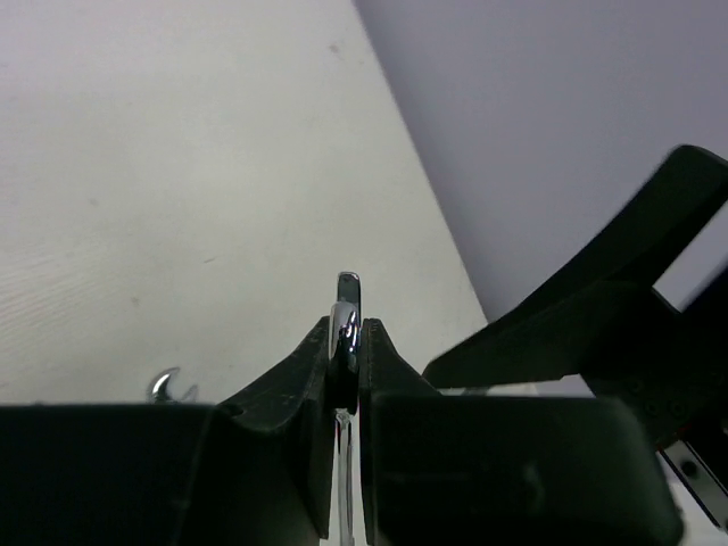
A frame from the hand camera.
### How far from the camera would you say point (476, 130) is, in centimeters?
63

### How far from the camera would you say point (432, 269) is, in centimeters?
59

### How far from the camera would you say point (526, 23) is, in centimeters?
56

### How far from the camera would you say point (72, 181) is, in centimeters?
26

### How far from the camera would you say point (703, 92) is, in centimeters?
50

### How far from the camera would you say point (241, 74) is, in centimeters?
39

